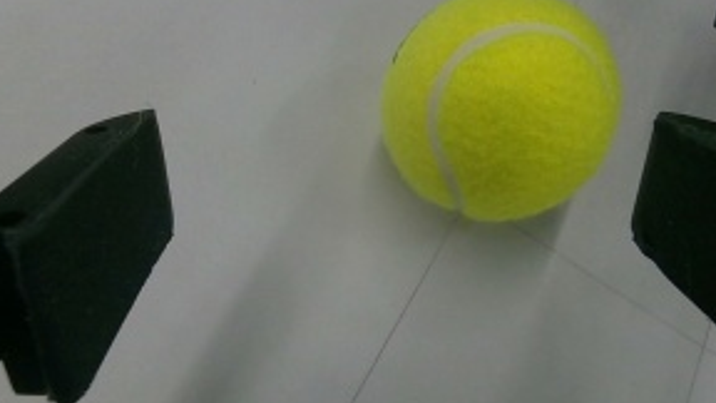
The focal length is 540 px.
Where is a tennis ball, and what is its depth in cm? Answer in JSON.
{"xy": [500, 88], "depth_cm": 12.7}
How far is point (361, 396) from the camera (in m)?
0.15
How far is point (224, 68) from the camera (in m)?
0.18
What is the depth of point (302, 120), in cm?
18.2
